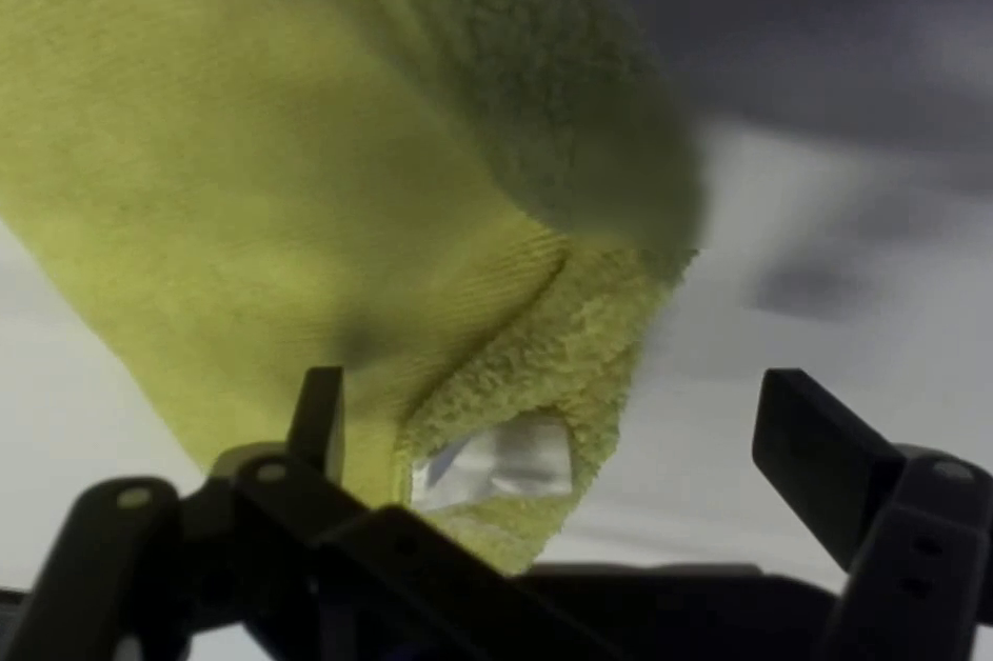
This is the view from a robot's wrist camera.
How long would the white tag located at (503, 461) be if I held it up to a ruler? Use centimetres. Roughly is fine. approximately 4 centimetres
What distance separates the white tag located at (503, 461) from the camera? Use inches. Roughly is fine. approximately 7 inches
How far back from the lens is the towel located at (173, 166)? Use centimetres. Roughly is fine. approximately 16 centimetres
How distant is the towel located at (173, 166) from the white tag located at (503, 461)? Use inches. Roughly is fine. approximately 4 inches
